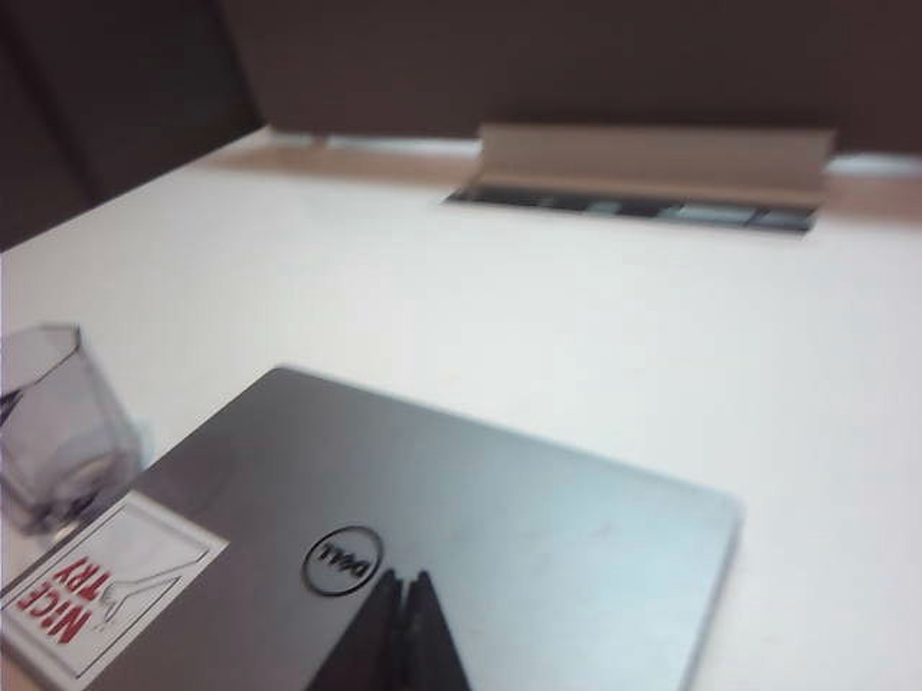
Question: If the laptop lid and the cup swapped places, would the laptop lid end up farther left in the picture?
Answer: yes

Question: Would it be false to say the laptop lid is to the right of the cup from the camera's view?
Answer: no

